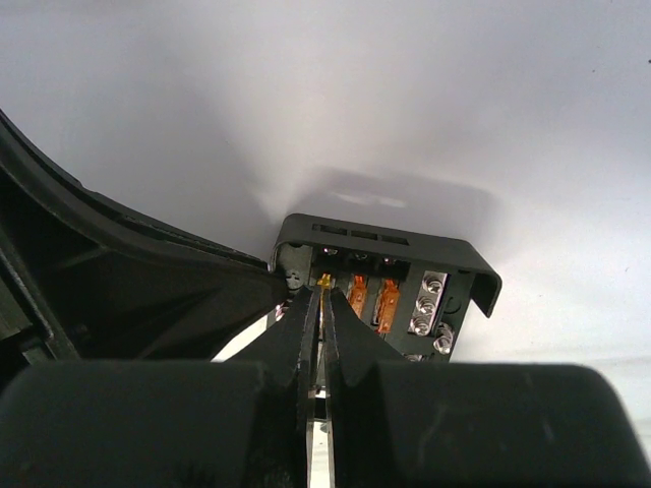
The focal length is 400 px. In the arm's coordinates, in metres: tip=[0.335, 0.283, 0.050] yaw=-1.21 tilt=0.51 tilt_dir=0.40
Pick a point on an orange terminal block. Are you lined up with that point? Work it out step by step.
Orange terminal block: at (390, 295)
Going straight down, the gripper lands at: (314, 284)
Error right in the image ≈ 0.029 m
Error up in the image ≈ -0.002 m
Image right, in the arm's axes = (cos(yaw), sin(yaw)) = (cos(-1.21), sin(-1.21)) = (0.353, -0.936)
Image up, in the arm's axes = (-sin(yaw), cos(yaw)) = (0.936, 0.353)
Move = error right * image right + error up * image up = 0.029 * (0.353, -0.936) + (-0.002) * (0.936, 0.353) = (0.008, -0.028) m
New position = tip + move = (0.335, 0.283) + (0.008, -0.028) = (0.343, 0.255) m
Distance to move = sqrt(0.008^2 + (-0.028)^2) = 0.029 m
Lined up (within 0.02 m)? 0.029 >= 0.02, so no
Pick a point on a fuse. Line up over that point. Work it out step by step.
Fuse: at (358, 292)
Going straight down, the gripper lands at: (314, 284)
Error right in the image ≈ 0.017 m
Error up in the image ≈ -0.002 m
Image right, in the arm's axes = (cos(yaw), sin(yaw)) = (cos(-1.21), sin(-1.21)) = (0.353, -0.936)
Image up, in the arm's axes = (-sin(yaw), cos(yaw)) = (0.936, 0.353)
Move = error right * image right + error up * image up = 0.017 * (0.353, -0.936) + (-0.002) * (0.936, 0.353) = (0.004, -0.017) m
New position = tip + move = (0.335, 0.283) + (0.004, -0.017) = (0.339, 0.266) m
Distance to move = sqrt(0.004^2 + (-0.017)^2) = 0.017 m
Already lined up (within 0.02 m)? 0.017 < 0.02, so yes
